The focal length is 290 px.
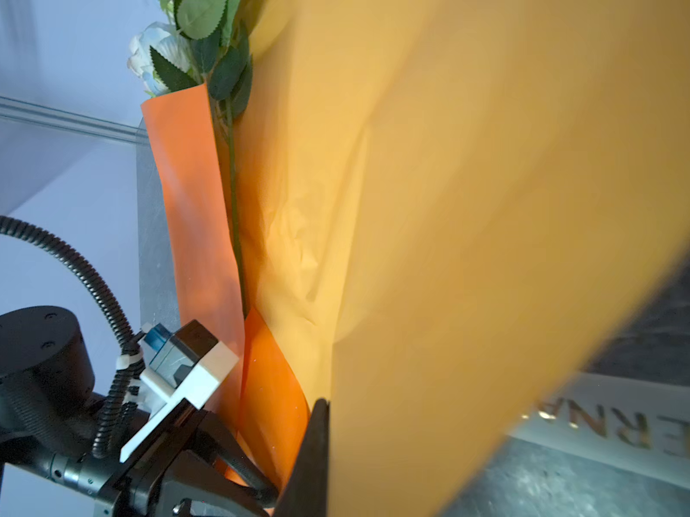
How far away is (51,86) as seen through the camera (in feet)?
1.766

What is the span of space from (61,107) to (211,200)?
0.693 metres

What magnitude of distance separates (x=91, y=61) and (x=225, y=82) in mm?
462

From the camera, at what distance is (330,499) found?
7.2 cm

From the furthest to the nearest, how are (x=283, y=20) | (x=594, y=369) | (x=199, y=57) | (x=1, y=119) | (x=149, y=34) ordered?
(x=1, y=119)
(x=149, y=34)
(x=199, y=57)
(x=283, y=20)
(x=594, y=369)

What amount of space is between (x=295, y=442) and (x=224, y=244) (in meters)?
0.151

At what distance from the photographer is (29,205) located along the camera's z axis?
59.2cm

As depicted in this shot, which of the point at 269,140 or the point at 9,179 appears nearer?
the point at 269,140

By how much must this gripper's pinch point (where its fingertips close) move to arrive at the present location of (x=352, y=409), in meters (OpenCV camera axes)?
(0.010, 0.029, 0.066)

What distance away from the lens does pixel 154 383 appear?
0.188 metres

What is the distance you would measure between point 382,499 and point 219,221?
20.6cm

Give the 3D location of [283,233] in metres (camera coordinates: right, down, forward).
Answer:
(-0.042, -0.016, 0.195)

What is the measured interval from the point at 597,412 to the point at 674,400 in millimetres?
18

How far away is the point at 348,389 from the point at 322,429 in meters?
0.090

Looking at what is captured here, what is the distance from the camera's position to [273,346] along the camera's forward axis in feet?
0.742

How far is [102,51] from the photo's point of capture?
46.6 centimetres

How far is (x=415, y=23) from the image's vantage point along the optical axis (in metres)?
0.122

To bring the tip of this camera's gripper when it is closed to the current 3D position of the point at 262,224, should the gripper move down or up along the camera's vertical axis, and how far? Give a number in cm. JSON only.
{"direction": "up", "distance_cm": 7.3}

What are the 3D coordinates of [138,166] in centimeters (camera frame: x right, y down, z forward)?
(-51.4, -21.3, 68.5)

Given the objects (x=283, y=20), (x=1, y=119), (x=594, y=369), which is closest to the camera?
(x=594, y=369)

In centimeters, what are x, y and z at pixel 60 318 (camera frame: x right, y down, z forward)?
(-21.0, 4.2, 20.3)

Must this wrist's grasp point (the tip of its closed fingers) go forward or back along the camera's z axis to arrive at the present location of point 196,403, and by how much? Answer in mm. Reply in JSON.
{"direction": "forward", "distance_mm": 97}

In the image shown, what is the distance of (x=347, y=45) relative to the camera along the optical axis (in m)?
0.150

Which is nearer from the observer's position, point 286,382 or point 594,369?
point 594,369

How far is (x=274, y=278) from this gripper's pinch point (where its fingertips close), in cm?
13.7

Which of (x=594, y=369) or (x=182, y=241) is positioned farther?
(x=182, y=241)

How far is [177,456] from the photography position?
0.206 metres
